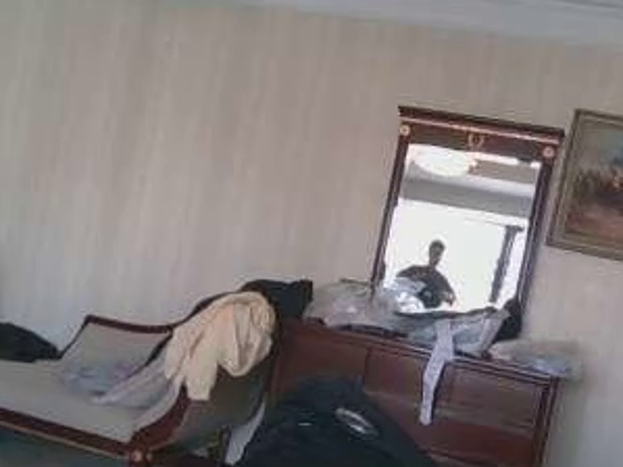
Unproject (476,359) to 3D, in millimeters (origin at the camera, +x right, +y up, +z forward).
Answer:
(652, -499, 3152)

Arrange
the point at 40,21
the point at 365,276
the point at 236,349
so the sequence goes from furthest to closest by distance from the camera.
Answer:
the point at 40,21
the point at 365,276
the point at 236,349

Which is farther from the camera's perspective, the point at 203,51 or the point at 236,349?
the point at 203,51

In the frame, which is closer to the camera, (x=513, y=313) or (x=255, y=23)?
(x=513, y=313)

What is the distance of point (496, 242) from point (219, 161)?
1.445 metres

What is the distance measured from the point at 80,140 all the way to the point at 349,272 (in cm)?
161.5

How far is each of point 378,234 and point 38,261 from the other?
6.071 feet

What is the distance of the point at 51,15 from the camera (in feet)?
15.175

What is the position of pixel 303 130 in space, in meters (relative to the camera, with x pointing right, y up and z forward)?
(-0.027, 0.485, 4.048)

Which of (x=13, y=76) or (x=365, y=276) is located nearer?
(x=365, y=276)

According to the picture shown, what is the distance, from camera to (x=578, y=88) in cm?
360.7

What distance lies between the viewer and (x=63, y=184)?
4487 millimetres

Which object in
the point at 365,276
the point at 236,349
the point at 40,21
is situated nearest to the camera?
the point at 236,349

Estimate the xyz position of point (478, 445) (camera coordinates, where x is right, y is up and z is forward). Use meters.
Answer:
(0.656, -0.835, 3.106)

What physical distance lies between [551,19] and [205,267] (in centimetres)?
201.3

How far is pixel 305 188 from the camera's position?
401.1 cm

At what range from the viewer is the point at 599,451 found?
11.151 ft

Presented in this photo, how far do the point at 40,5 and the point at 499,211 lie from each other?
8.820 ft

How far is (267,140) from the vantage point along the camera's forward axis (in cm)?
410.8

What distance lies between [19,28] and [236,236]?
66.61 inches

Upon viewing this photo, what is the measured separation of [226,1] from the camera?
4.270 m

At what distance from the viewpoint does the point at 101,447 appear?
3.379 metres

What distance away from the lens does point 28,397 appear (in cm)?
353.4
